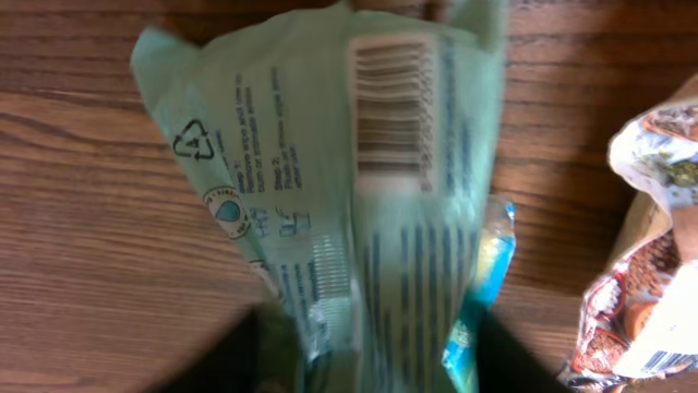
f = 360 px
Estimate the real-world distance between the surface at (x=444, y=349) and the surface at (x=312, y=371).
0.028 metres
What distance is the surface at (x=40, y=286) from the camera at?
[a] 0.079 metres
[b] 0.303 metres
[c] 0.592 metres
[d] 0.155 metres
d
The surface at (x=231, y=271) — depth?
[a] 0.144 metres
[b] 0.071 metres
a
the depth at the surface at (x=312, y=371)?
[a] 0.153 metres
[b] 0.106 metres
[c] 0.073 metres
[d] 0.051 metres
c
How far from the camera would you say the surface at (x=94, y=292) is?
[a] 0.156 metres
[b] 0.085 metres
a
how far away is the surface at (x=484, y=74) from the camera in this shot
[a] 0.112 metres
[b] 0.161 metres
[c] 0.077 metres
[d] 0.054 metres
c
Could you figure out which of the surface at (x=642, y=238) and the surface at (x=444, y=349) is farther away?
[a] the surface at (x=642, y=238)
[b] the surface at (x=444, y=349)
a
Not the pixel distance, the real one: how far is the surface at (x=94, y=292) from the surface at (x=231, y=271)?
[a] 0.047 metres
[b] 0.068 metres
b
